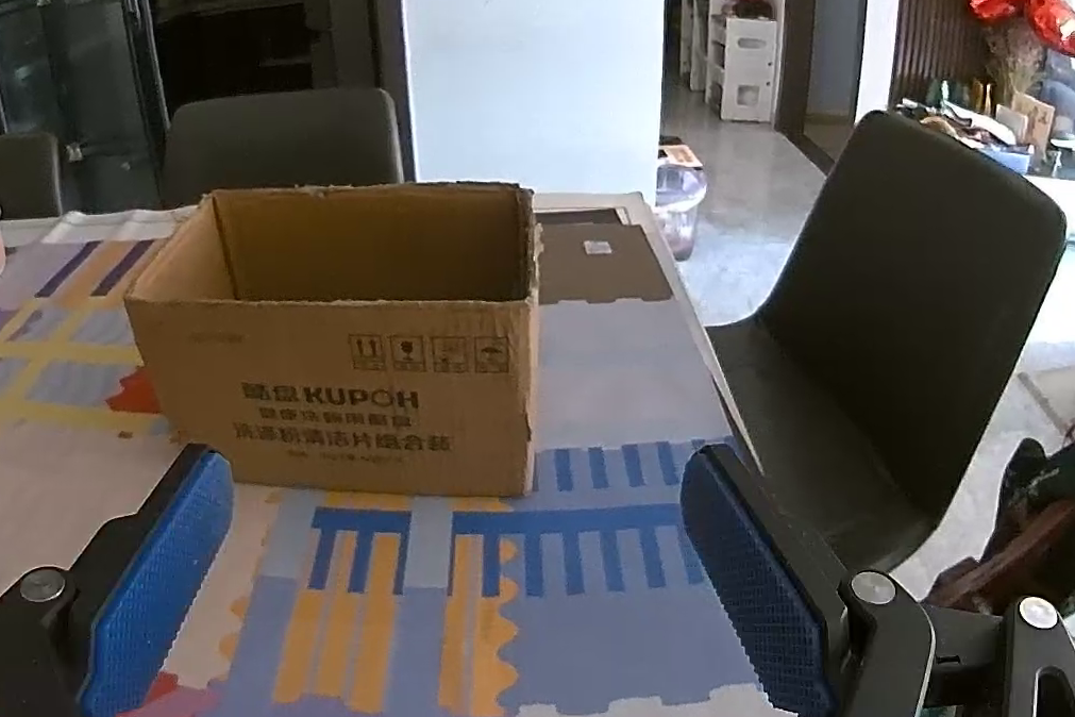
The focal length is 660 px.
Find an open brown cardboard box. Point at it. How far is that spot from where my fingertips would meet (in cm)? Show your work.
Where the fingertips would meet: at (462, 446), depth ≈ 12.9 cm
Open brown cardboard box: at (340, 340), depth ≈ 33.3 cm
Ahead = object depth - fingertip depth = 33.3 - 12.9 = 20.4 cm
Right of the fingertips ≈ -6.1 cm
Down from the fingertips ≈ 0.2 cm
Total distance = sqrt(ahead^2 + right^2 + down^2) = sqrt(20.4^2 + (-6.1)^2 + 0.2^2) = 21.3 cm
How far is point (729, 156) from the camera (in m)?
2.94
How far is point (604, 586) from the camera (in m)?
0.33
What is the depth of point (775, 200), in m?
2.50
